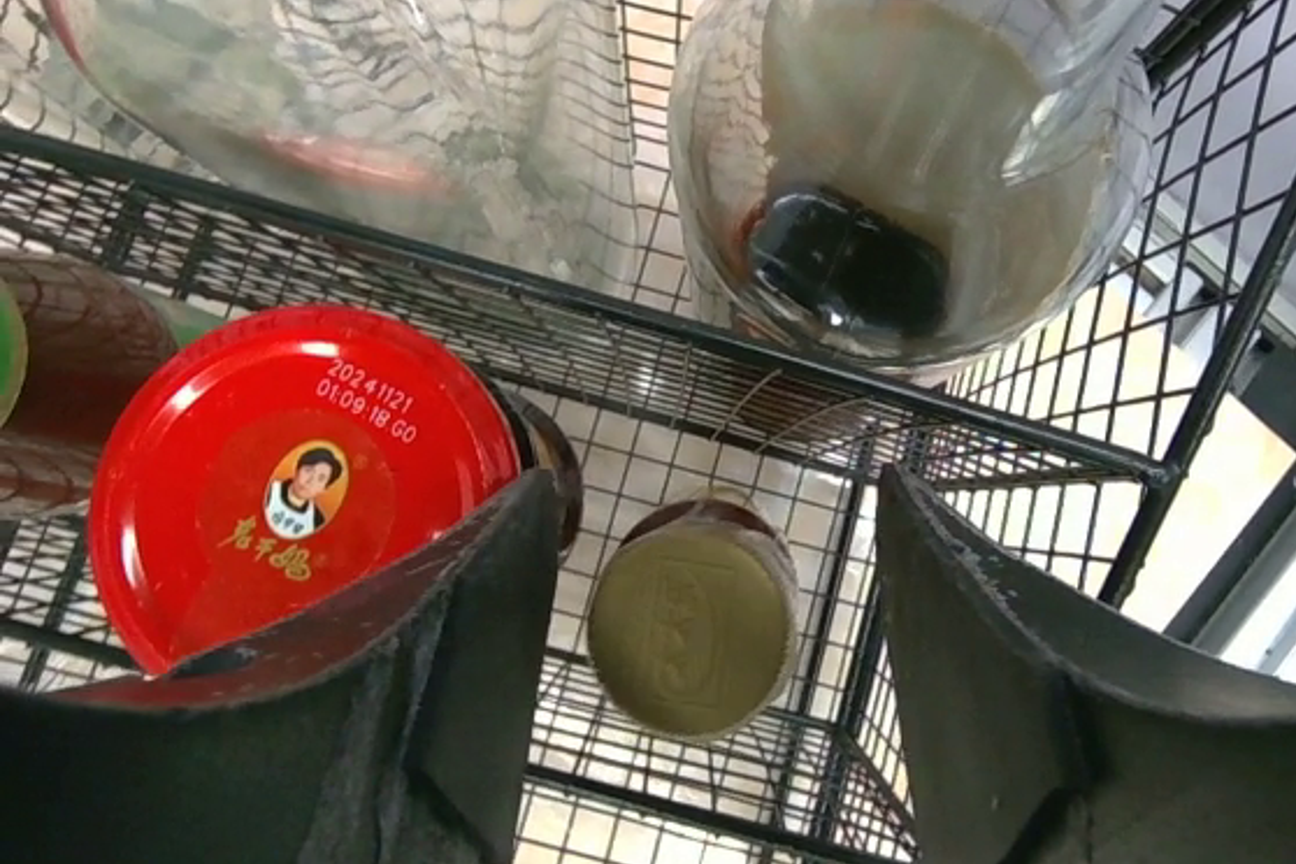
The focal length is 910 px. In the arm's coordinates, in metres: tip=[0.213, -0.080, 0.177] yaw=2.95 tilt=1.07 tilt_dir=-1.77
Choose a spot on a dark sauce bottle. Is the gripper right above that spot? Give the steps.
Dark sauce bottle: at (918, 152)
Where the gripper would land: (713, 519)
Error right in the picture ≈ 0.020 m
Error up in the picture ≈ 0.032 m
Picture right, in the arm's axes = (cos(yaw), sin(yaw)) = (cos(2.95), sin(2.95)) = (-0.982, 0.190)
Picture up, in the arm's axes = (-sin(yaw), cos(yaw)) = (-0.190, -0.982)
Move = error right × picture right + error up × picture up = 0.020 × (-0.982, 0.190) + 0.032 × (-0.190, -0.982) = (-0.026, -0.028) m
New position = tip + move = (0.213, -0.080) + (-0.026, -0.028) = (0.187, -0.108) m
Distance to move = √((-0.026)² + (-0.028)²) = 0.038 m
Lined up (within 0.02 m)? 0.038 ≥ 0.02, so no
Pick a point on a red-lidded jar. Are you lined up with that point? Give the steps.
Red-lidded jar: at (291, 474)
Where the gripper would land: (713, 519)
Error right in the picture ≈ -0.067 m
Error up in the picture ≈ 0.000 m
Picture right, in the arm's axes = (cos(yaw), sin(yaw)) = (cos(2.95), sin(2.95)) = (-0.982, 0.190)
Picture up, in the arm's axes = (-sin(yaw), cos(yaw)) = (-0.190, -0.982)
Move = error right × picture right + error up × picture up = -0.067 × (-0.982, 0.190) + 0.000 × (-0.190, -0.982) = (0.066, -0.013) m
New position = tip + move = (0.213, -0.080) + (0.066, -0.013) = (0.279, -0.093) m
Distance to move = √(0.066² + (-0.013)²) = 0.067 m
Lined up (within 0.02 m)? 0.067 ≥ 0.02, so no
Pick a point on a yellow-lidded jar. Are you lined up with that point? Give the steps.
Yellow-lidded jar: at (693, 621)
Where the gripper would land: (713, 519)
Error right in the picture ≈ -0.004 m
Error up in the picture ≈ -0.020 m
Picture right, in the arm's axes = (cos(yaw), sin(yaw)) = (cos(2.95), sin(2.95)) = (-0.982, 0.190)
Picture up, in the arm's axes = (-sin(yaw), cos(yaw)) = (-0.190, -0.982)
Move = error right × picture right + error up × picture up = -0.004 × (-0.982, 0.190) + (-0.020) × (-0.190, -0.982) = (0.008, 0.019) m
New position = tip + move = (0.213, -0.080) + (0.008, 0.019) = (0.221, -0.061) m
Distance to move = √(0.008² + 0.019²) = 0.021 m
Lined up (within 0.02 m)? 0.021 ≥ 0.02, so no
